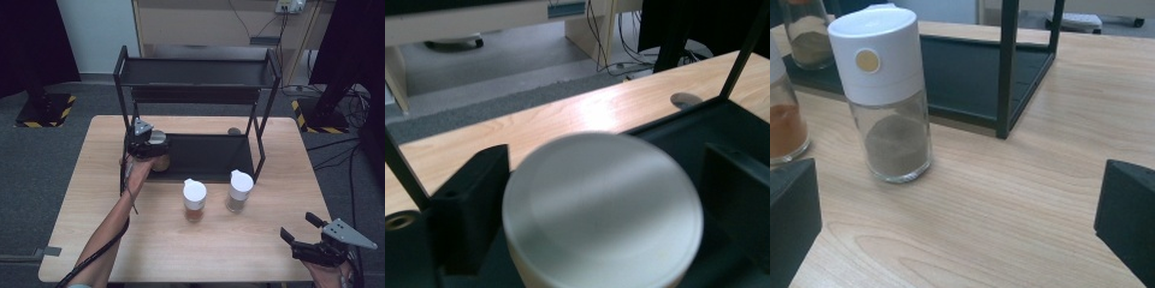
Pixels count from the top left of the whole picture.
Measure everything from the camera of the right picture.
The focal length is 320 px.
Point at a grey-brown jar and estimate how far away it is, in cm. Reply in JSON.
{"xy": [886, 92], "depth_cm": 21.6}
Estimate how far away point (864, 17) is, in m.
0.216
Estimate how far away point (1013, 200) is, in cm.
24.9
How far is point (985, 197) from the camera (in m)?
0.254
